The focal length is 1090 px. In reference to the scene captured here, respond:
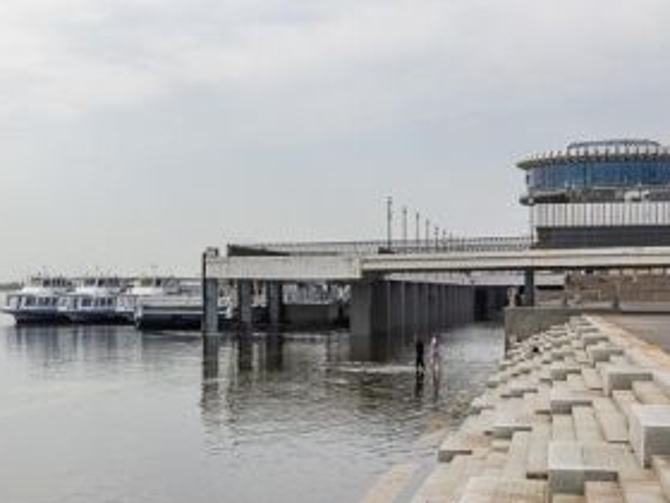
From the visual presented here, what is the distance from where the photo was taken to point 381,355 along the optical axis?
65796mm

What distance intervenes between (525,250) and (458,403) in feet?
116

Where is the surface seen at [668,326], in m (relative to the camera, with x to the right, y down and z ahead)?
(13.02, 3.07, 44.52)

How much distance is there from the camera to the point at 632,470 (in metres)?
12.4

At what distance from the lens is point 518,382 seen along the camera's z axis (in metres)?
32.2

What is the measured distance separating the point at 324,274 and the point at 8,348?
2338 cm

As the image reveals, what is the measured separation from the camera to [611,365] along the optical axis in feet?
77.3

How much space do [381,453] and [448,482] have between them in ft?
30.1

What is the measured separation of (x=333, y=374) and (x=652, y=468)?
40168 millimetres

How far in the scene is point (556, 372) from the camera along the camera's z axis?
98.3 ft

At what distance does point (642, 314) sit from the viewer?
62715 millimetres

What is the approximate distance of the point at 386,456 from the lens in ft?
88.3

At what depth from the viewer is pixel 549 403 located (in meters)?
22.9

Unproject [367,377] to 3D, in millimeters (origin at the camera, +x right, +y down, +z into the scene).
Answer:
(1464, 5867, 50722)

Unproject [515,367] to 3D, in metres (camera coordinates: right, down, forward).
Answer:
(6.57, 4.32, 40.77)

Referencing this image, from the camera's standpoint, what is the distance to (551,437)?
18196 mm

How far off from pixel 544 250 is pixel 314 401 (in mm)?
33179
